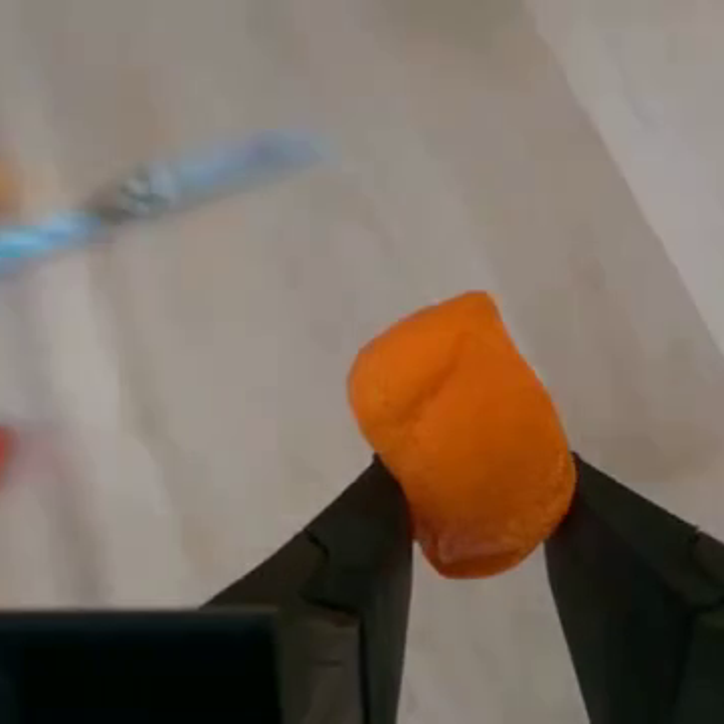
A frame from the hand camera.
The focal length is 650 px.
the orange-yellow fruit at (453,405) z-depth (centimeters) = 8.6
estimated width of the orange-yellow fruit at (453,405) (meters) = 0.024
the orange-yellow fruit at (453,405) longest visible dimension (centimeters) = 3.7
